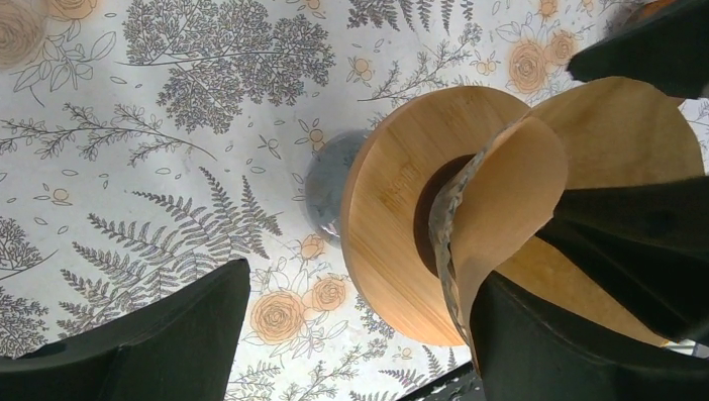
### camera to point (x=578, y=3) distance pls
about 38.1 centimeters

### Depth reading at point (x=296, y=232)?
about 31.5 centimeters

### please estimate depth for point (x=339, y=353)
about 33.9 centimeters

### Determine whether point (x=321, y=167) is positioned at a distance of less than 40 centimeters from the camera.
yes

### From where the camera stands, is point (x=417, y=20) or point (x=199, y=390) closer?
point (x=199, y=390)

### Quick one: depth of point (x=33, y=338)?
about 26.5 centimeters

